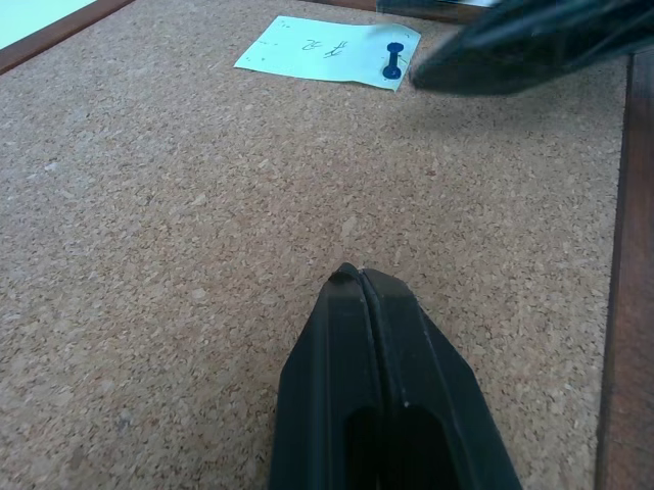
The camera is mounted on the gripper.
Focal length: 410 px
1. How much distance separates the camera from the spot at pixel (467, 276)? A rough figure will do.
about 4 inches
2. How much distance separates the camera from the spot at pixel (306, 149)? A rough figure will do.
about 6 inches
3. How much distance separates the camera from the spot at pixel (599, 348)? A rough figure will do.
about 4 inches
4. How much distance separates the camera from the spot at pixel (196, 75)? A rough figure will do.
about 7 inches
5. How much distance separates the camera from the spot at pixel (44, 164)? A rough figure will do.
about 6 inches
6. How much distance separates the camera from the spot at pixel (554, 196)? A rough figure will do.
about 5 inches
